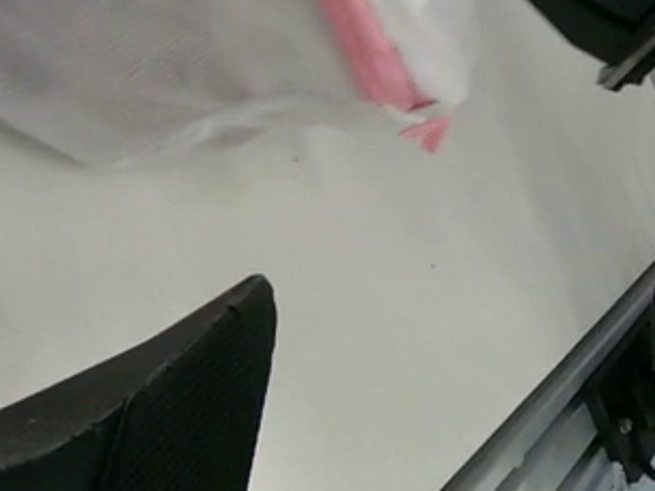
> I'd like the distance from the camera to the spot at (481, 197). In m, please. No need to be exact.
0.49 m
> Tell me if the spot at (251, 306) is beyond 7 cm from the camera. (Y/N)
Y
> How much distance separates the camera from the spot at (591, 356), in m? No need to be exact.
0.53 m
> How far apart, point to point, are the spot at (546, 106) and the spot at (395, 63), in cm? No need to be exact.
39 cm
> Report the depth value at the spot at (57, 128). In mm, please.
283 mm
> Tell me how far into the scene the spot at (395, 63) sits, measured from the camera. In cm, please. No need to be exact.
21 cm
